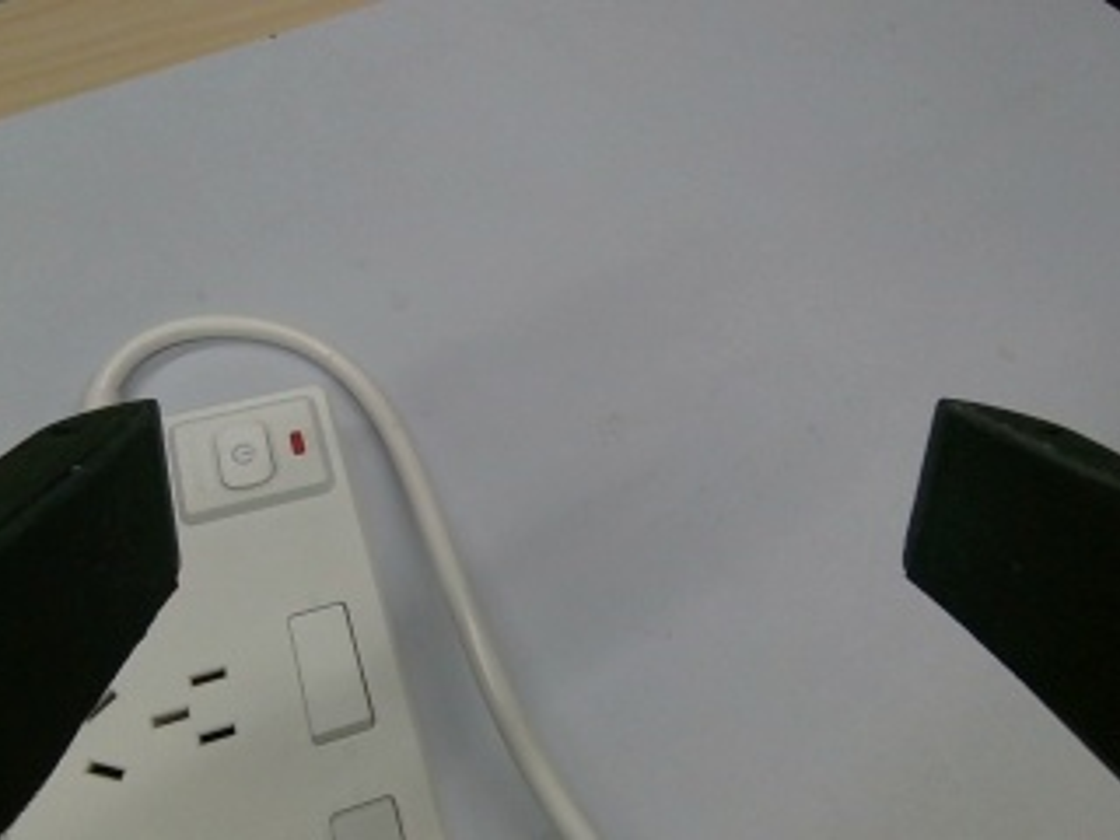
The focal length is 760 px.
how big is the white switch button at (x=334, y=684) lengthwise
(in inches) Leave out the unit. 1.1
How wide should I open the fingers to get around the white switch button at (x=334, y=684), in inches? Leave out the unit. 0.5
